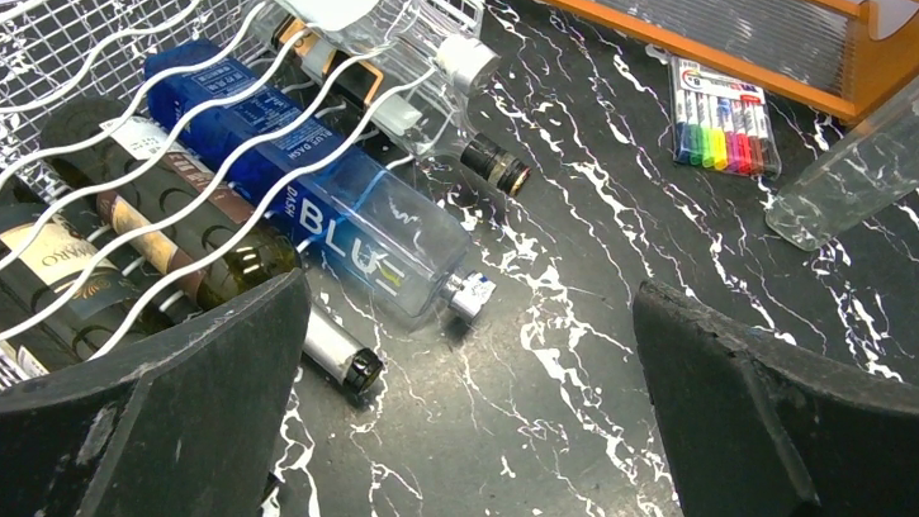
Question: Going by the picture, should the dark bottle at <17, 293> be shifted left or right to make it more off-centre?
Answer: left

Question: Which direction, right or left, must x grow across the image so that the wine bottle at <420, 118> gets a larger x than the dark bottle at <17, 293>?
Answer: right

